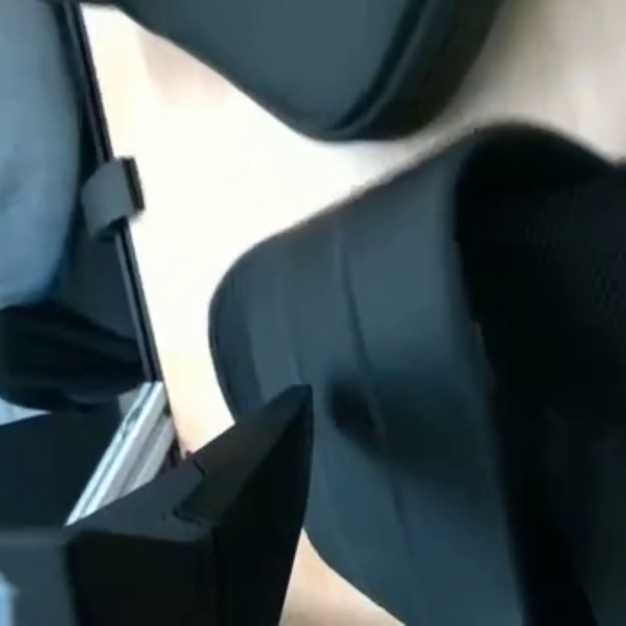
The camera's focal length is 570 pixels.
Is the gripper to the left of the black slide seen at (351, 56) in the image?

no

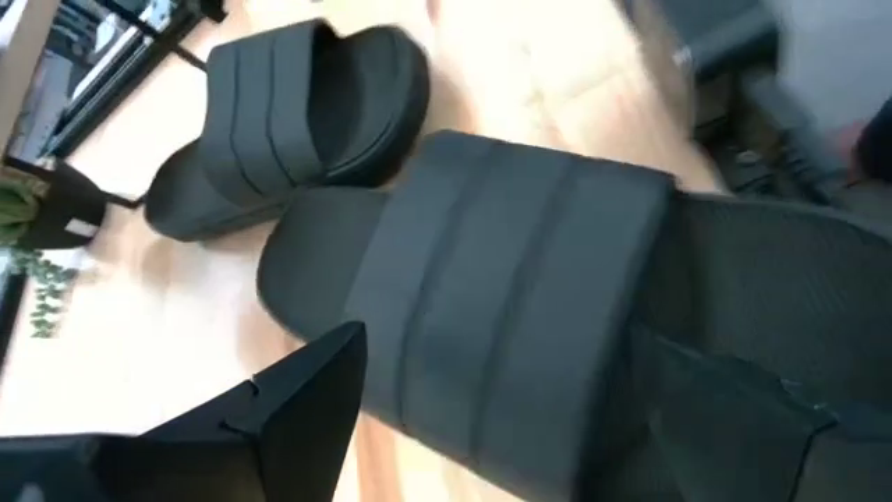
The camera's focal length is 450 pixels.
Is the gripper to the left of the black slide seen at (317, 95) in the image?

no

